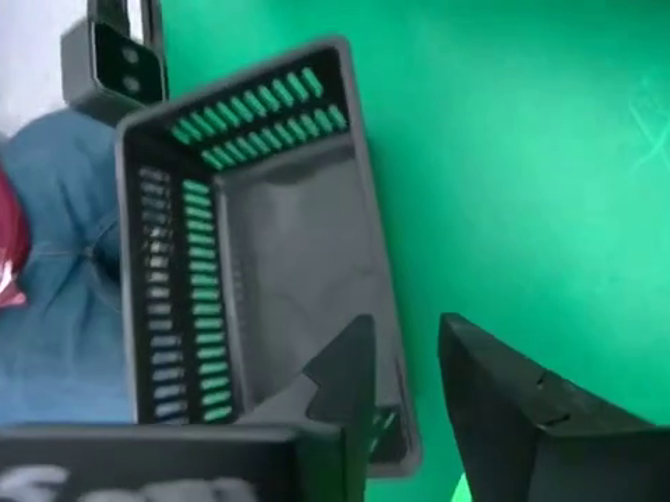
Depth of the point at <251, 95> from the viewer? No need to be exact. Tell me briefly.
Roughly 19 centimetres.

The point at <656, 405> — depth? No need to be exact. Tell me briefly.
Close to 15 centimetres.

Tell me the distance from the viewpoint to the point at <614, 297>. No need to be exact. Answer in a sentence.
It's roughly 16 centimetres from the lens.

